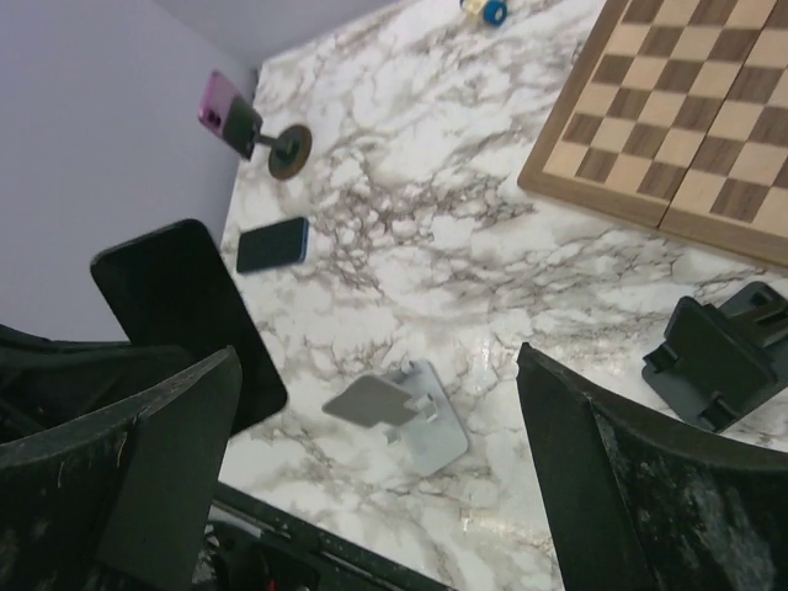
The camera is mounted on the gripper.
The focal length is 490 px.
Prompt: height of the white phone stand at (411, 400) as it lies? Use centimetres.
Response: 11.3 centimeters

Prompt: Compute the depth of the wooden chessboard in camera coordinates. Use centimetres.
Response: 40.8 centimeters

